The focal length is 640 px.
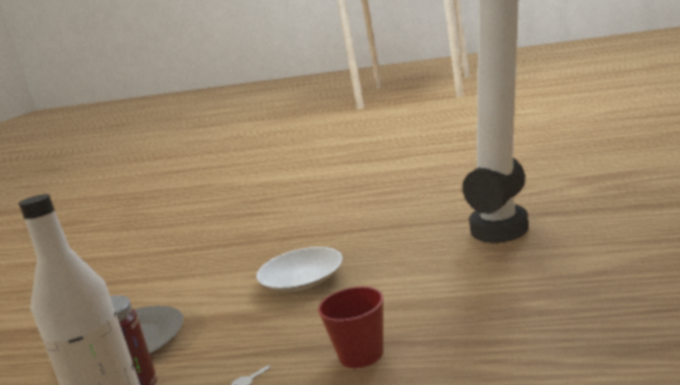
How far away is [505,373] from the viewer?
749 mm

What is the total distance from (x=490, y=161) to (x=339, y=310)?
37.8 cm

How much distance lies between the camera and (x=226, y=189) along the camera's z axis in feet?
5.586

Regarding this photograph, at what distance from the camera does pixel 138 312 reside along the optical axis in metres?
1.087

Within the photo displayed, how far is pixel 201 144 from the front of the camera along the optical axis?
7.491ft

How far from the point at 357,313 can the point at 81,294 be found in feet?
1.104

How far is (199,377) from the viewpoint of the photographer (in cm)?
88.9

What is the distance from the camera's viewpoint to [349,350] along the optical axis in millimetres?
814

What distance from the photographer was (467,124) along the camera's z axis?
188.2 cm

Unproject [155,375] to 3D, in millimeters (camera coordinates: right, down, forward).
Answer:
(-241, 243, 893)

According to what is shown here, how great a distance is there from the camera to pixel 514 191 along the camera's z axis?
1.075 meters

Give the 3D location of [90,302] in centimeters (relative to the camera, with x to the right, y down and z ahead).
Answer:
(-26.8, 11.9, 73.8)

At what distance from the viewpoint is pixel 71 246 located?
1.509 m

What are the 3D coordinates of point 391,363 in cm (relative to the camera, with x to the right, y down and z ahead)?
(6.7, 21.9, 82.1)
